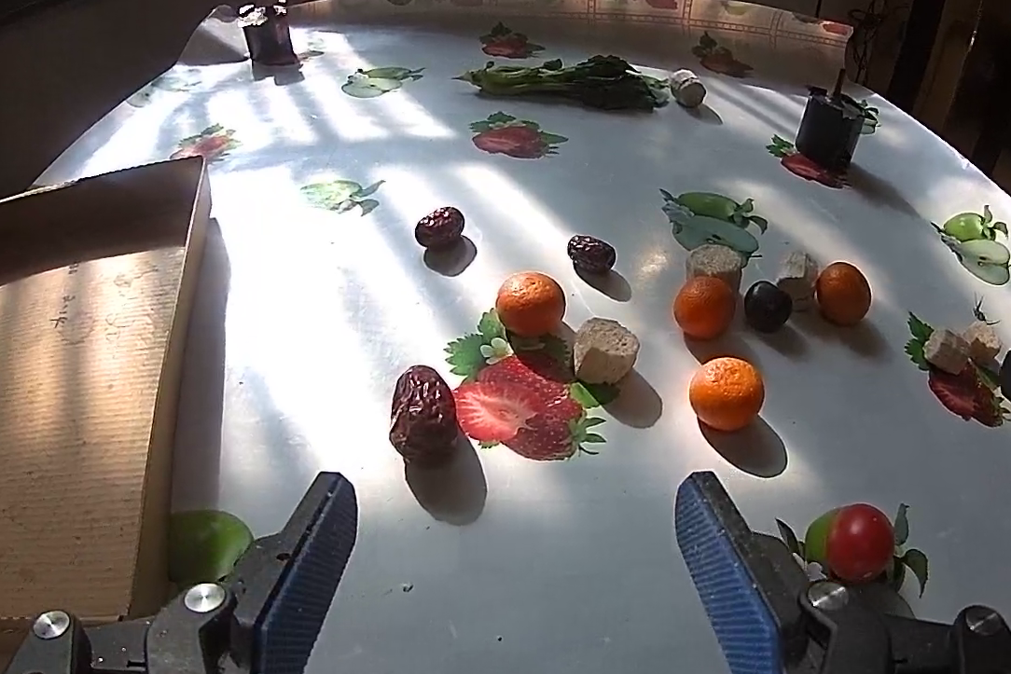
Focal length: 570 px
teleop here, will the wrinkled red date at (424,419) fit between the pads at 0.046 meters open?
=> yes
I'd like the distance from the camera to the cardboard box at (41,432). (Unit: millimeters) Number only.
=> 207
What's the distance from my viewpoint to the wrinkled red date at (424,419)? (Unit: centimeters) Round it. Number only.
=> 21
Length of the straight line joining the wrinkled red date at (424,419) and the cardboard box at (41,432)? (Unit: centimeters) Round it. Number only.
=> 20
